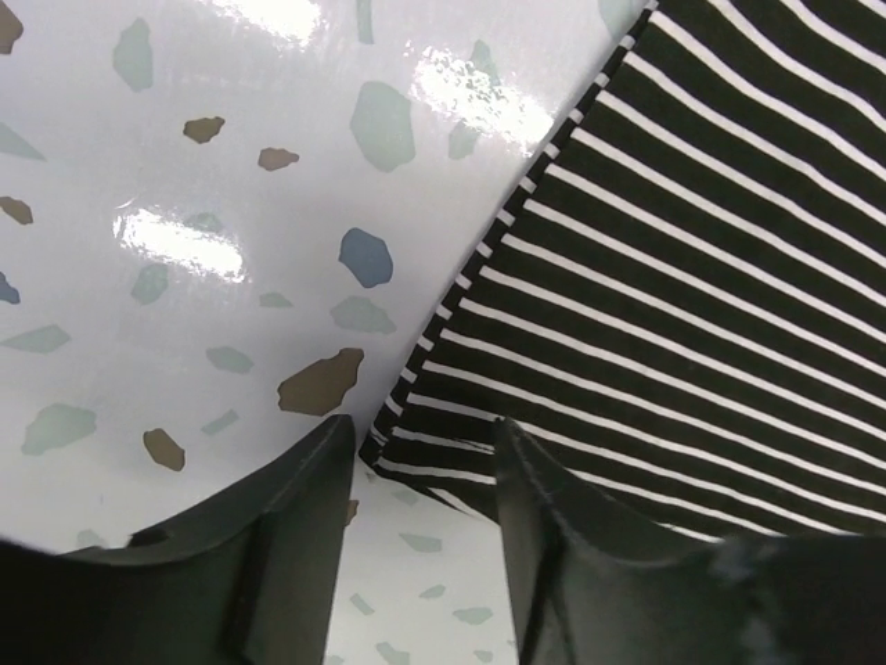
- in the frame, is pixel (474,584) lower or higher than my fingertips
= lower
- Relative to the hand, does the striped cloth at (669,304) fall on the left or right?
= right
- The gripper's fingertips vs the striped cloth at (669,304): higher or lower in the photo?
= lower
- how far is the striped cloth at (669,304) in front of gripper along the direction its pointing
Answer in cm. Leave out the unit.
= 2.8
